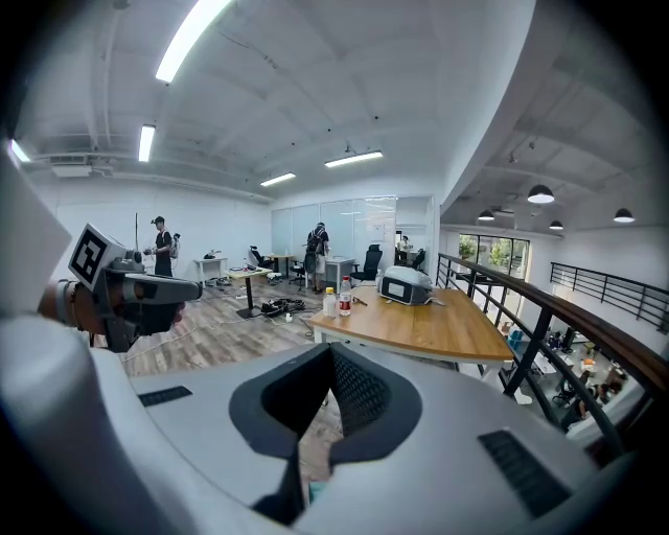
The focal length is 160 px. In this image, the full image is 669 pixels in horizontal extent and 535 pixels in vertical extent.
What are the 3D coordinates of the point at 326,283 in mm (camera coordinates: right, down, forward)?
(-212, 508, 4409)

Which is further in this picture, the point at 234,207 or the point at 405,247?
the point at 405,247

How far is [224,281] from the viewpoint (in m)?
4.126

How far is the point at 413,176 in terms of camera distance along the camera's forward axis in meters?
3.333

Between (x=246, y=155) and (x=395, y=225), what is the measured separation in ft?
14.903

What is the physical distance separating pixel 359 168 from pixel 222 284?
5.101 meters

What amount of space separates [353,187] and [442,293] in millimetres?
3832

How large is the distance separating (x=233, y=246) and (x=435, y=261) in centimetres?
597.5

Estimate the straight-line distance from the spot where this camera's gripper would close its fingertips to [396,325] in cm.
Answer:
78.9

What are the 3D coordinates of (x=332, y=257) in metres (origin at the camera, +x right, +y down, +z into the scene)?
(-0.035, -0.224, 4.360)

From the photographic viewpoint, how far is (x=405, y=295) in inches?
40.46

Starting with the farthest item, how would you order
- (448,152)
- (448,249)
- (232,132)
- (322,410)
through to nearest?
1. (448,249)
2. (232,132)
3. (448,152)
4. (322,410)

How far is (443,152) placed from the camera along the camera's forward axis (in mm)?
2511

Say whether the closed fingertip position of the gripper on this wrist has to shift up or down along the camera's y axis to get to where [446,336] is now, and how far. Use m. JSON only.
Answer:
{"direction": "down", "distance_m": 0.286}

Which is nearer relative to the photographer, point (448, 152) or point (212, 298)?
point (448, 152)

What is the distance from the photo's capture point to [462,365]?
1.131 m

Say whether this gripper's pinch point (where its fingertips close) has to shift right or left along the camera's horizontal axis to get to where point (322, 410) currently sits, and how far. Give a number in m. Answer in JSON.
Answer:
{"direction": "left", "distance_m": 0.080}

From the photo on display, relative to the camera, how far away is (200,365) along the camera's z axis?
117.5 cm

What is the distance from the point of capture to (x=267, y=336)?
6.064 feet

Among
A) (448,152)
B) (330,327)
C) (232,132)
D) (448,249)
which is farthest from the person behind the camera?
(448,249)

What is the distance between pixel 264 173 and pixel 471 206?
24.893 ft

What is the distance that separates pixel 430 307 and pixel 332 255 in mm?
3771

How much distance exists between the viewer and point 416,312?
89.7cm

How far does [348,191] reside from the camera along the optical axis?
425.1 centimetres

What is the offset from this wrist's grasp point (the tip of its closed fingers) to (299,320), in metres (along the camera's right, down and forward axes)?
(-0.534, 0.800, 2.254)

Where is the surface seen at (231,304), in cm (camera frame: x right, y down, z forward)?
(-203.4, 77.3, 277.0)

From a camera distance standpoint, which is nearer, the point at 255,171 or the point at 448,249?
the point at 255,171
